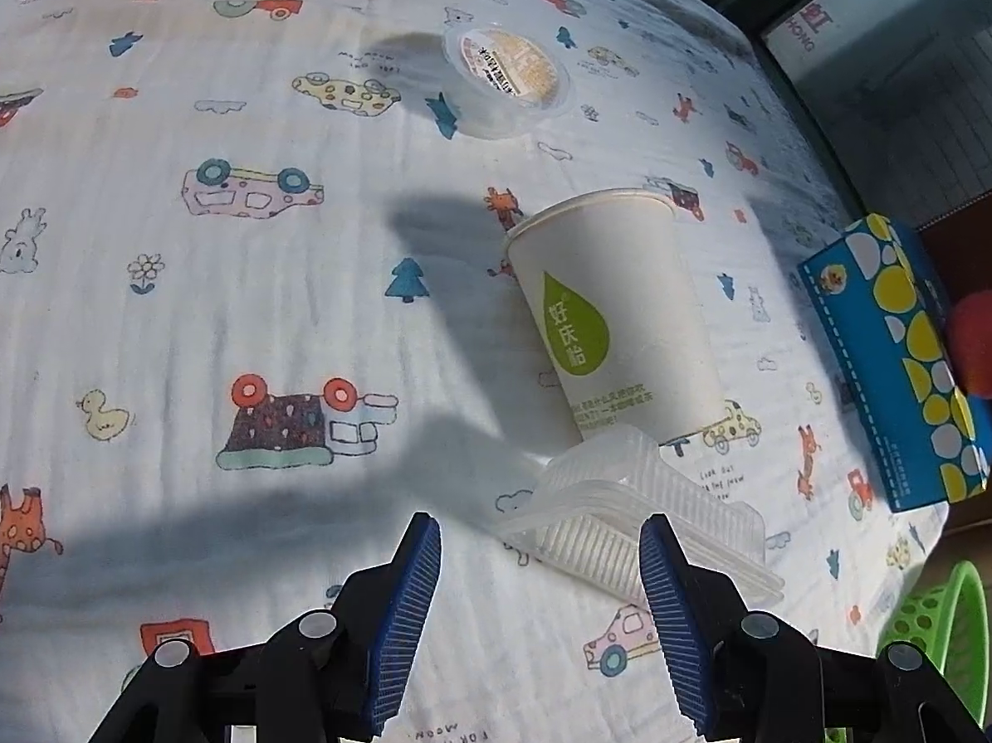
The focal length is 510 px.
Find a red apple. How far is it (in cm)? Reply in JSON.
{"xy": [979, 327], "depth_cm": 26.2}
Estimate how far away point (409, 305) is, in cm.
17.4
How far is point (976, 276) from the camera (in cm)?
35.4
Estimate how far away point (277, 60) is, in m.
0.170
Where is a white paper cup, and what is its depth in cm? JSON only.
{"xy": [601, 271], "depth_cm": 15.6}
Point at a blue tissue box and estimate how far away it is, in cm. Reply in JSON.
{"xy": [877, 293], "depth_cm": 30.9}
